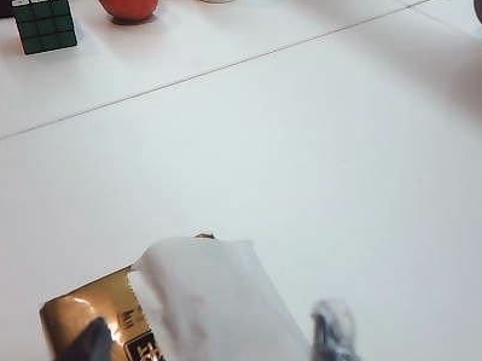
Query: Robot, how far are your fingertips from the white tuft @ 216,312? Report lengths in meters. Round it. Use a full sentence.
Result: The Euclidean distance from the gripper fingertips to the white tuft @ 216,312 is 0.18 m.
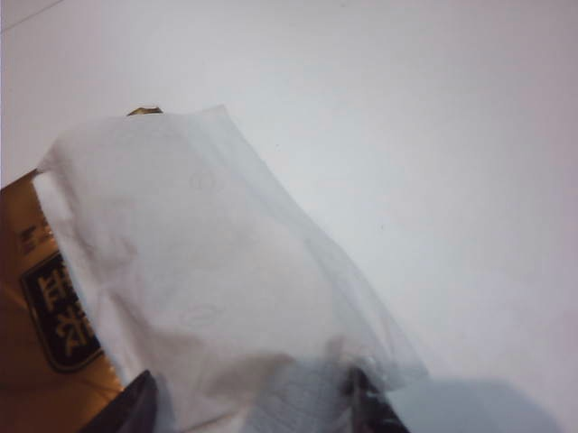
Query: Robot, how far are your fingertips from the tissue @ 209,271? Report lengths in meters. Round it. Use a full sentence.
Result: The Euclidean distance from the gripper fingertips to the tissue @ 209,271 is 0.03 m.
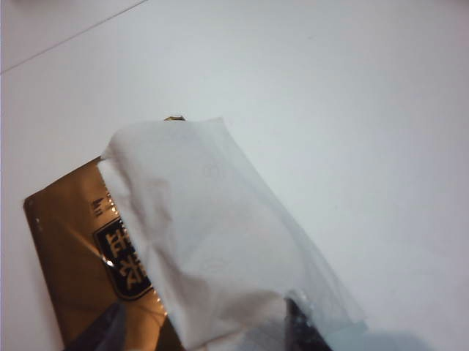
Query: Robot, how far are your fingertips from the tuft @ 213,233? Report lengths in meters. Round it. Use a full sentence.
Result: The Euclidean distance from the gripper fingertips to the tuft @ 213,233 is 0.04 m.
